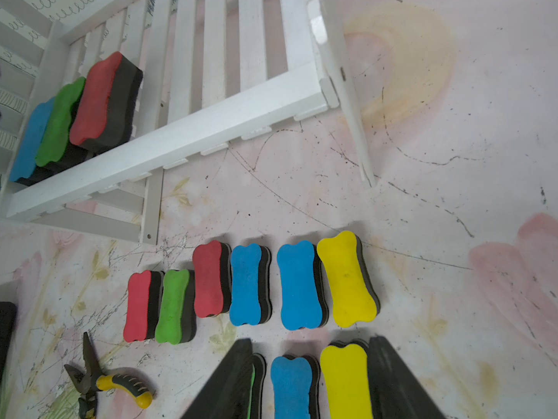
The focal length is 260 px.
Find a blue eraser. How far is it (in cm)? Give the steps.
Pixel: (304, 312)
Edge pixels: (281, 287), (322, 283)
Size in the image = √((322 - 281)² + (287 - 283)²) = 41 px
Physical size ≈ 3.8 cm
Distance from the camera = focal length · physical size / size in the image = 260 · 3.8 / 41 = 24.1 cm
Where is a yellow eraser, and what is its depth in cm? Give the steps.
Pixel: (340, 251)
Edge pixels: (329, 283), (367, 273)
Size in the image = √((367 - 329)² + (283 - 273)²) = 39 px
Physical size ≈ 3.3 cm
Distance from the camera = focal length · physical size / size in the image = 260 · 3.3 / 39 = 22.0 cm
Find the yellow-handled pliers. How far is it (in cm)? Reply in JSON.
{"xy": [90, 381], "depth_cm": 30.1}
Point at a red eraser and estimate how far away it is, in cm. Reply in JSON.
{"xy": [211, 254], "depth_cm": 28.0}
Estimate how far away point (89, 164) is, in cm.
18.7
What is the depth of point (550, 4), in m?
0.24
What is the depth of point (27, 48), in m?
0.26
